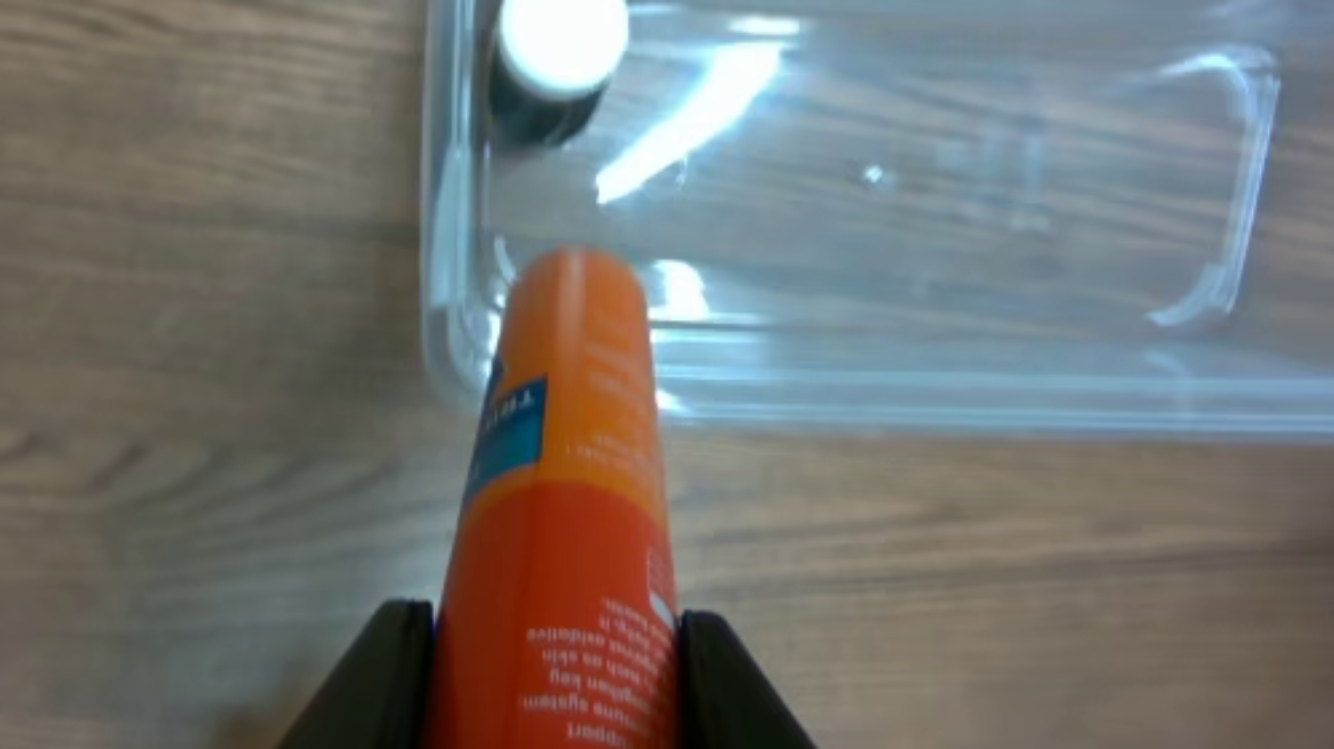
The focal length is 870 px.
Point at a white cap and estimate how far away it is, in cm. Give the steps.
Location: (562, 30)
Edges: (498, 28), (626, 28)
Span in the image = 626 - 498 = 128 px
Real span: about 2.9 cm
Depth = focal length * real span / span in the image = 870 * 2.9 / 128 = 19.7 cm
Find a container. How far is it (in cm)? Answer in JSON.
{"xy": [979, 164], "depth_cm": 32.2}
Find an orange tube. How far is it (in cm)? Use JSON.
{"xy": [552, 736], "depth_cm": 6.8}
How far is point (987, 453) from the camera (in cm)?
34.5
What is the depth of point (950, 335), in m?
0.34
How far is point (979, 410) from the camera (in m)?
0.34
